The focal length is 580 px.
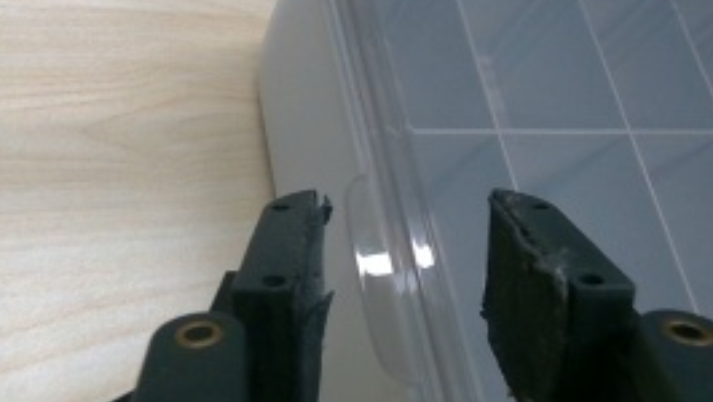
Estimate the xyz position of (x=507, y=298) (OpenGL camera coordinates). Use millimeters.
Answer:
(24, -15, -92)

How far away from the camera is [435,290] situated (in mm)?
121

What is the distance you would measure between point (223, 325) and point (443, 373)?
5.8 cm

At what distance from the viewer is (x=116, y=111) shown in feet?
0.63

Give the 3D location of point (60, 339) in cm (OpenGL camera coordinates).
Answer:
(-8.3, -3.9, -16.3)

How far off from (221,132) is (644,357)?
0.17m

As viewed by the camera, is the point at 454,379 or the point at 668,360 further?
the point at 454,379

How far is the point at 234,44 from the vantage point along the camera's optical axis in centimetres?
22.2

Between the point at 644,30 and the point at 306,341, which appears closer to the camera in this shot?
the point at 306,341

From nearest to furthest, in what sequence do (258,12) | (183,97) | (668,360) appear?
(668,360) → (183,97) → (258,12)

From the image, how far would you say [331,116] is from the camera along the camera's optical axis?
0.16 metres

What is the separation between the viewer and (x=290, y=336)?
0.07m

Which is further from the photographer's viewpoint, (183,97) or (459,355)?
(183,97)

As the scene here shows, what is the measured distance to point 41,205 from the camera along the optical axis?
17.2 centimetres

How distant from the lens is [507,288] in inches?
3.60

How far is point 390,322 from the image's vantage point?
12.7 centimetres

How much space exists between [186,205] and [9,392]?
7.2 centimetres

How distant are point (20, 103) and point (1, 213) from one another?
36 mm

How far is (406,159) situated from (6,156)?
123 millimetres

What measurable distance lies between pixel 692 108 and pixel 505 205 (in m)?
0.19

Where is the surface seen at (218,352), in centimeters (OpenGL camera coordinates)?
(-1.6, -1.7, -6.6)

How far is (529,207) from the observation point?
3.81 inches

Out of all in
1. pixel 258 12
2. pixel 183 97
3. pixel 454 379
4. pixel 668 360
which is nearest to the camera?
pixel 668 360
